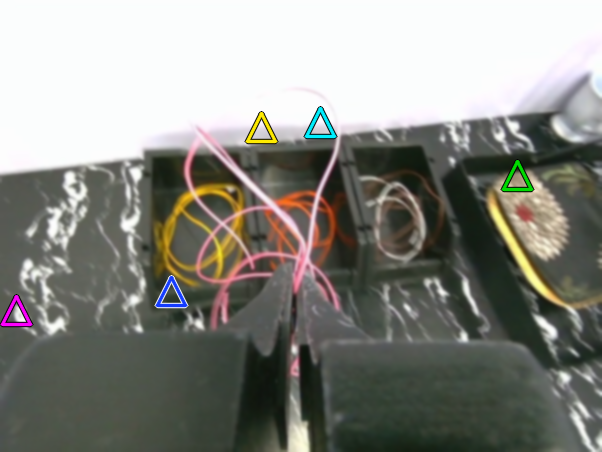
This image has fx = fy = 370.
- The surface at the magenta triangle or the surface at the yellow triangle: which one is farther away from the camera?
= surface at the yellow triangle
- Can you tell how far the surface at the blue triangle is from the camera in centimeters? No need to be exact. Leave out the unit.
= 39
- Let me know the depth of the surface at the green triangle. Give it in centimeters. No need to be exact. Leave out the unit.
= 53
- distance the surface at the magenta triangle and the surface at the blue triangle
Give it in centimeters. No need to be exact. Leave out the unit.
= 18
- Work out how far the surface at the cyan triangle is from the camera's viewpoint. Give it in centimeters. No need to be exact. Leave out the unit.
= 54
